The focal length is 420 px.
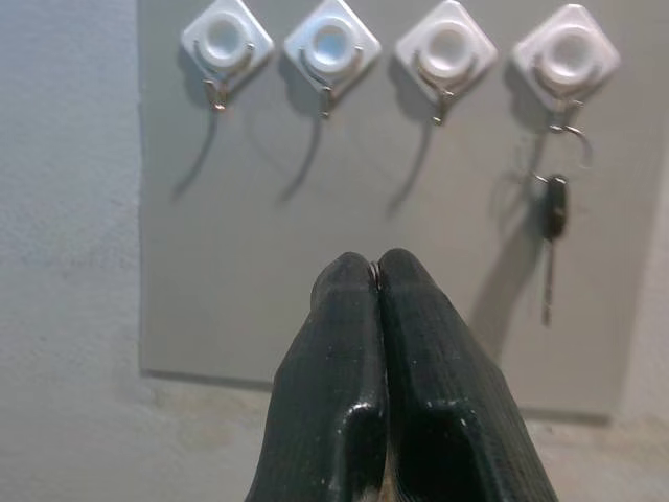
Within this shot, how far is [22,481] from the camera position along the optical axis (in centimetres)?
27.8

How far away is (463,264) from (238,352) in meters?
0.137

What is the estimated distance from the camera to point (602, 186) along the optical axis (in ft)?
0.691

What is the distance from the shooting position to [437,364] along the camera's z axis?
6.1 cm

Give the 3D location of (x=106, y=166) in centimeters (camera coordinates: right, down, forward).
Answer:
(-13.0, -4.5, 23.9)

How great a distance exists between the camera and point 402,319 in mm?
69

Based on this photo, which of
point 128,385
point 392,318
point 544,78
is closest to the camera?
point 392,318

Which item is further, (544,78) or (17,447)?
(17,447)

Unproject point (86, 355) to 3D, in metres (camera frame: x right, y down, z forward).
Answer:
(-0.153, 0.067, 0.259)

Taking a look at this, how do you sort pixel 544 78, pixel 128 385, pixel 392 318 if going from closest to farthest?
pixel 392 318 → pixel 544 78 → pixel 128 385

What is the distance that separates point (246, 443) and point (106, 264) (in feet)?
0.448

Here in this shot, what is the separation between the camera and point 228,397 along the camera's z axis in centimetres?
25.3

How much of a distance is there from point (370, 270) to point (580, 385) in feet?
0.655

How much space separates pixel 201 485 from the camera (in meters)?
0.264

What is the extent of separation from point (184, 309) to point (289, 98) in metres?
0.133

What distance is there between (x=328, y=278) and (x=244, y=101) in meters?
0.169

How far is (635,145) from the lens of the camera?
0.206m

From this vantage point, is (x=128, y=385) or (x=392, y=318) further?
(x=128, y=385)

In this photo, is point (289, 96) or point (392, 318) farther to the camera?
point (289, 96)

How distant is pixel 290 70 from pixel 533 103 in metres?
0.123

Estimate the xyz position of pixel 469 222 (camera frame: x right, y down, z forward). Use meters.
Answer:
(0.071, -0.012, 0.221)

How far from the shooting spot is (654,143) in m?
0.205

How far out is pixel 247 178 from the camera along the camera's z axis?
9.07 inches
